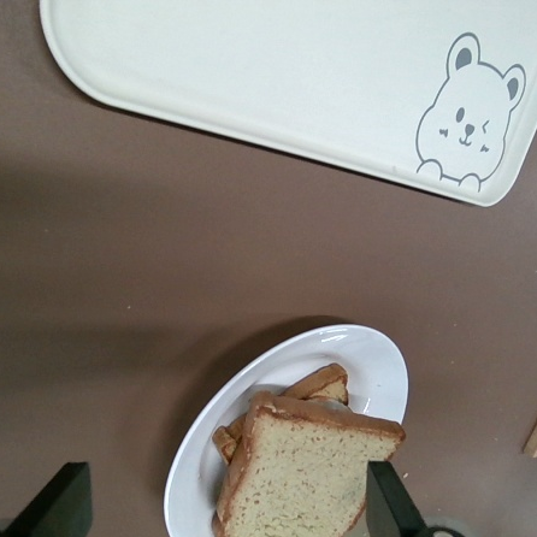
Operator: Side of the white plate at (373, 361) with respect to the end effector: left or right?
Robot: Right!
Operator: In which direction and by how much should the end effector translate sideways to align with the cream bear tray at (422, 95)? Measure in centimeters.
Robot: That's 12.2 cm to the right.
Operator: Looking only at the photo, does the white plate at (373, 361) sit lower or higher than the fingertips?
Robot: In the photo, the white plate at (373, 361) appears higher than the fingertips.
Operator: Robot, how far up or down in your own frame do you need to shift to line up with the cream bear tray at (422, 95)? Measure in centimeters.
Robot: Looks like 18.4 cm up.
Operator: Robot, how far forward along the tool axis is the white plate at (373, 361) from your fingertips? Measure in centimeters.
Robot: Looks like 20.4 cm.
